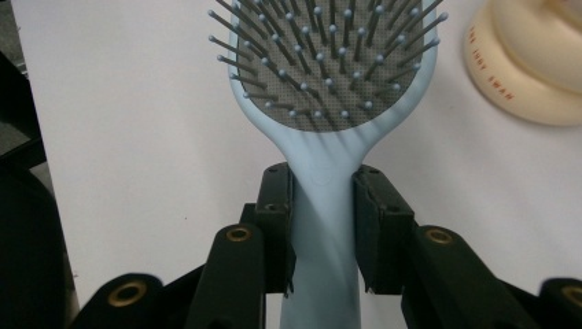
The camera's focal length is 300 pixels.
**Which of the two, point (371, 215) or point (194, 106), is further from the camera?**
Point (194, 106) is further away.

**Which of the two, point (493, 248) or point (105, 125), is further from the camera?**
Point (105, 125) is further away.

**How far from the camera would you say point (405, 176) is (m)?**
0.182 metres, roughly.

**Estimate the camera's range to point (415, 200). Give it in m.**
It's 0.177 metres away.

**What is the Euclidean distance between point (405, 176) and point (105, 125) (m)?**
About 0.202 metres.

**Looking at this photo, what's the depth of point (198, 159) (m)?**
Roughly 0.193 metres from the viewpoint.

**Let me check the distance from point (371, 215) to point (415, 200). Give it in m.**
That's roughly 0.117 metres.

